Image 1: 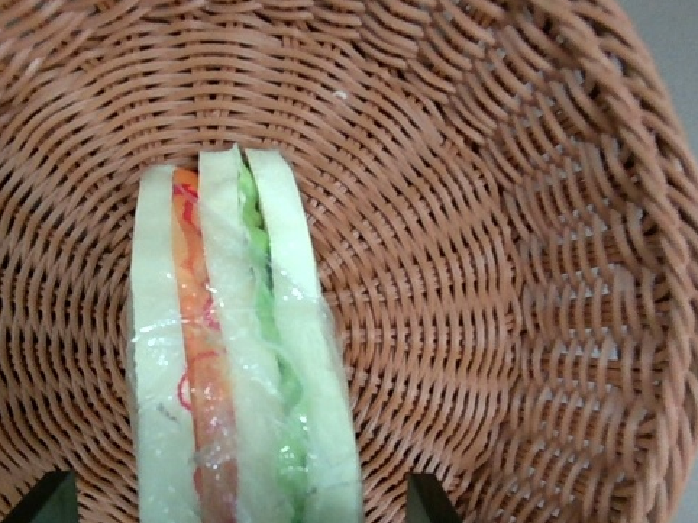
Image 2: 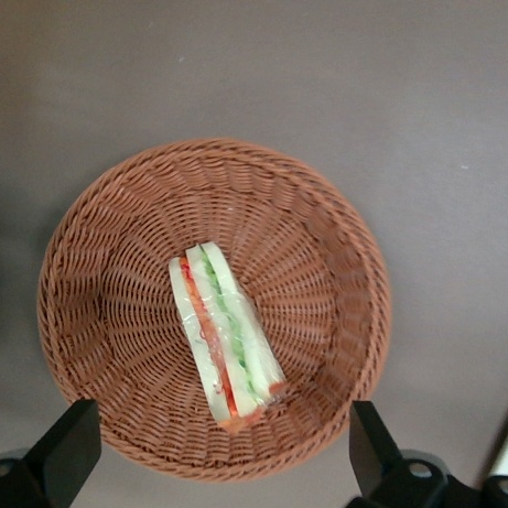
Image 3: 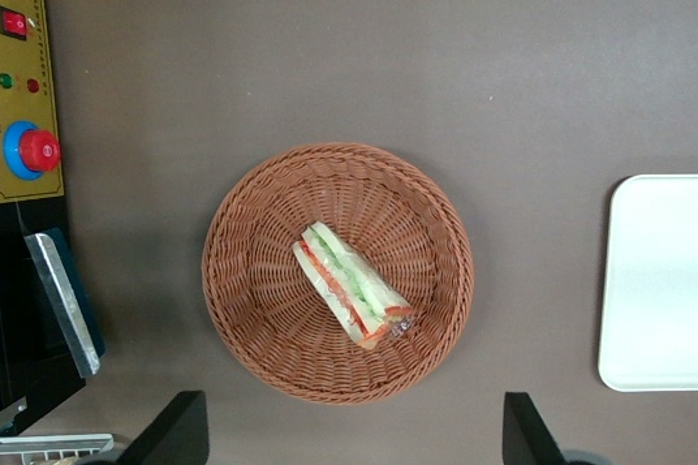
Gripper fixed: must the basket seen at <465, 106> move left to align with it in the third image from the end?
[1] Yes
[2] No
1
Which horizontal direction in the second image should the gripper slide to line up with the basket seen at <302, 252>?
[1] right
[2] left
1
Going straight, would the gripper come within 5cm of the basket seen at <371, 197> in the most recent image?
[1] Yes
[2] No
1
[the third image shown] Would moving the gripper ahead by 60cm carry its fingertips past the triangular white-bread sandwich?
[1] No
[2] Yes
2
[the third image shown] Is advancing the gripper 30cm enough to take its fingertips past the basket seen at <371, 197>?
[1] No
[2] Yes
1
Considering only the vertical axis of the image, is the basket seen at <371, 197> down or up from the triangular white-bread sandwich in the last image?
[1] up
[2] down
1
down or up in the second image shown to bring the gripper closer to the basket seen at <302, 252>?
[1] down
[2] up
2
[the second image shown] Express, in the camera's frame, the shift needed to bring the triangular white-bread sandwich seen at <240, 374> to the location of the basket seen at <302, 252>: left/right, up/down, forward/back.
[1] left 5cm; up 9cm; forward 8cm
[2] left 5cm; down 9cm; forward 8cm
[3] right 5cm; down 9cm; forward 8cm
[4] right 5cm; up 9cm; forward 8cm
4
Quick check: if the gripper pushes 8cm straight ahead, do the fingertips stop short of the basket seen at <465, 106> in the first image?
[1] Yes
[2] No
2
